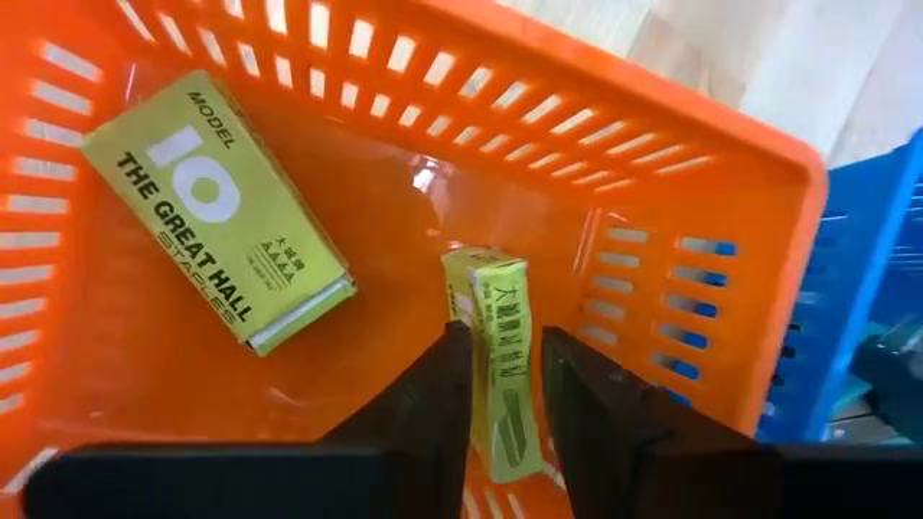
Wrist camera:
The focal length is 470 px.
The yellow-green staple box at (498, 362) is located 1.1 cm from the end effector's fingertips.
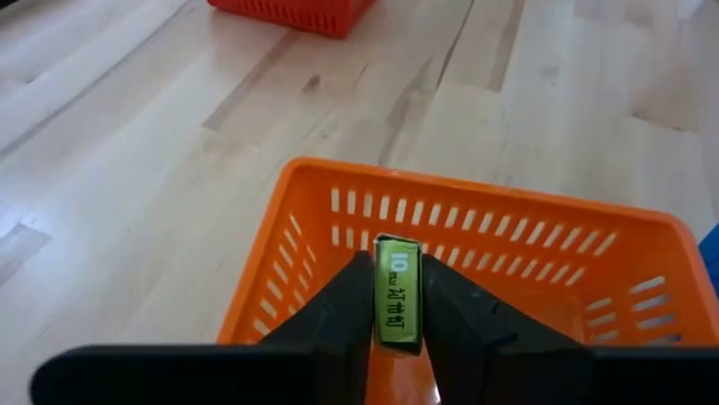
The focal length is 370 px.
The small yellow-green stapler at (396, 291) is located 2.2 cm from the end effector's fingertips.
